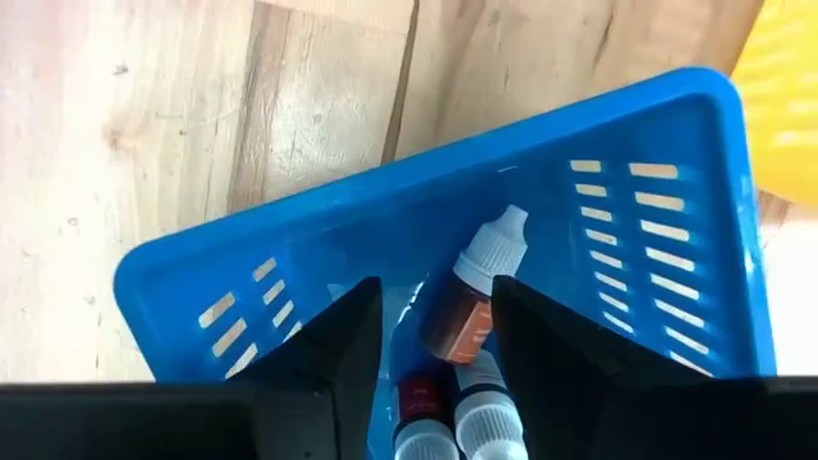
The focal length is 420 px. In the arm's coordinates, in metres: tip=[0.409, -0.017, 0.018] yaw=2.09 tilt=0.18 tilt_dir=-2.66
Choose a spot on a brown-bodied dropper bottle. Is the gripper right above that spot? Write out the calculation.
Brown-bodied dropper bottle: pixel (470, 300)
Where the gripper would land: (441, 283)
Gap right in the image: about 0.008 m
Gap up in the image: about -0.004 m
Image right, in the arm's axes = (cos(yaw), sin(yaw)) = (cos(2.09), sin(2.09)) = (-0.496, 0.868)
Image up, in the arm's axes = (-sin(yaw), cos(yaw)) = (-0.868, -0.496)
Move = gap right * image right + gap up * image up = 0.008 * (-0.496, 0.868) + (-0.004) * (-0.868, -0.496) = (0.000, 0.009) m
New position = tip + move = (0.409, -0.017) + (0.000, 0.009) = (0.409, -0.008) m
Distance to move = sqrt(0.000^2 + 0.009^2) = 0.009 m
Lined up (within 0.02 m)? 0.009 < 0.02, so yes
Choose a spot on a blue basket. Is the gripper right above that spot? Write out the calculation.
Blue basket: pixel (639, 219)
Where the gripper would land: (441, 283)
Gap right in the image: about 0.045 m
Gap up in the image: about 0.022 m
Image right, in the arm's axes = (cos(yaw), sin(yaw)) = (cos(2.09), sin(2.09)) = (-0.496, 0.868)
Image up, in the arm's axes = (-sin(yaw), cos(yaw)) = (-0.868, -0.496)
Move = gap right * image right + gap up * image up = 0.045 * (-0.496, 0.868) + 0.022 * (-0.868, -0.496) = (-0.041, 0.028) m
New position = tip + move = (0.409, -0.017) + (-0.041, 0.028) = (0.368, 0.011) m
Distance to move = sqrt((-0.041)^2 + 0.028^2) = 0.050 m
Lined up (within 0.02 m)? 0.050 >= 0.02, so no
